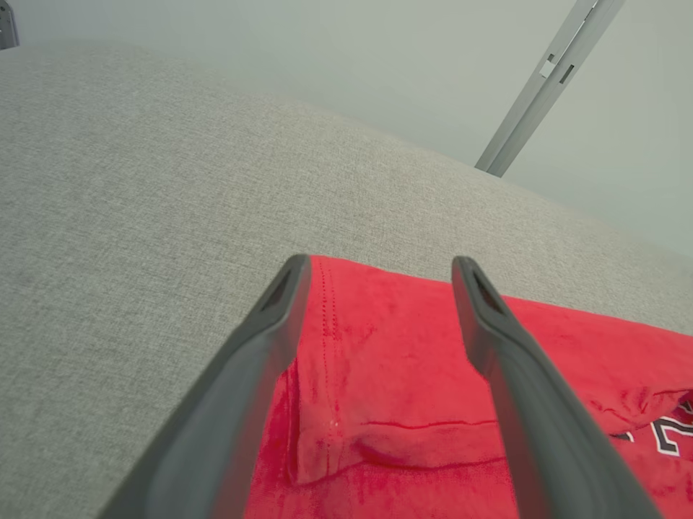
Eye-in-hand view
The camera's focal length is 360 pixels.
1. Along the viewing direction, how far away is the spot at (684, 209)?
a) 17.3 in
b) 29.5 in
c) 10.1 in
b
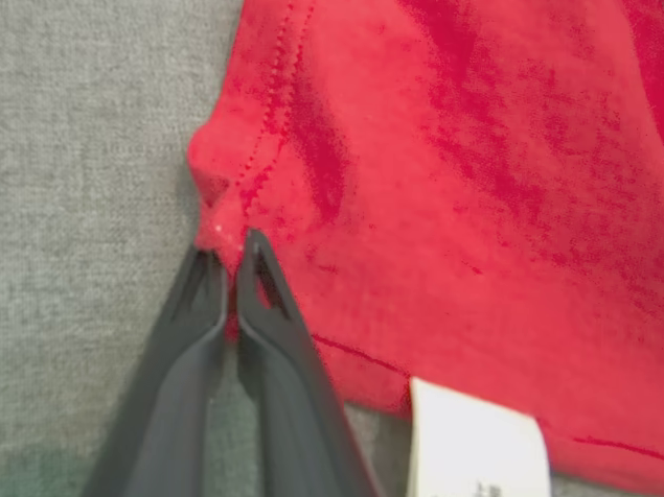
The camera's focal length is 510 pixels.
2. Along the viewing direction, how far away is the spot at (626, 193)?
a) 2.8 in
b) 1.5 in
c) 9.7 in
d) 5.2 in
d
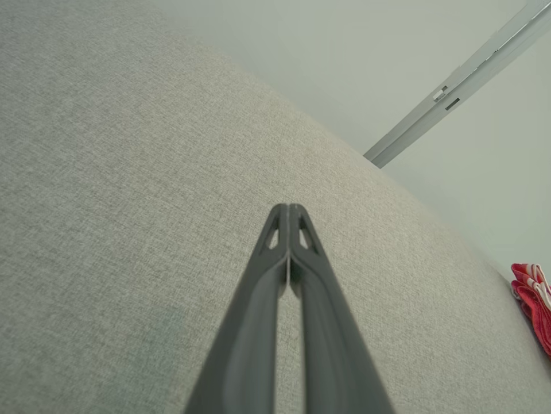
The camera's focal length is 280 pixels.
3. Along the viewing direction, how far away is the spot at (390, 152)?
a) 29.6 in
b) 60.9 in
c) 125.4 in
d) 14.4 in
a
